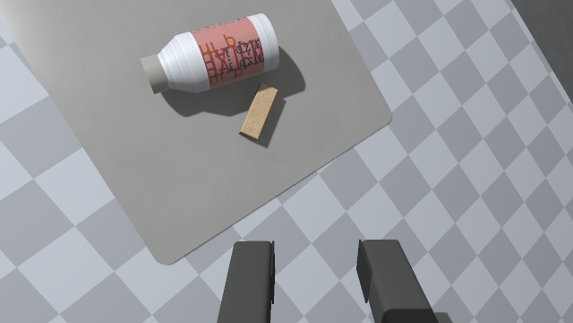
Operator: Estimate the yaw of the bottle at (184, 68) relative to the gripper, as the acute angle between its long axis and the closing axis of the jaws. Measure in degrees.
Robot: 22°
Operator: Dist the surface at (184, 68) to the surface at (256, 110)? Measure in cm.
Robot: 7.5cm
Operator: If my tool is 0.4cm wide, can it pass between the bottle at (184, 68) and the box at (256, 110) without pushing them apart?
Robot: yes
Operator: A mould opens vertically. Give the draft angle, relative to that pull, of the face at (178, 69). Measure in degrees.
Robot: 54°
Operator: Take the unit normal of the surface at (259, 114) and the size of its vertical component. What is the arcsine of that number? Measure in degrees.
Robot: 90°
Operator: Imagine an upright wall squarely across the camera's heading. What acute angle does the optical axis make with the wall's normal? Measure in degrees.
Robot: 73°
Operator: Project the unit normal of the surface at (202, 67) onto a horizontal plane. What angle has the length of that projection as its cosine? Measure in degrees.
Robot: 59°
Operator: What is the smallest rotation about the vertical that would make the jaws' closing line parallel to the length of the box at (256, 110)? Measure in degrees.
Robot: 67°
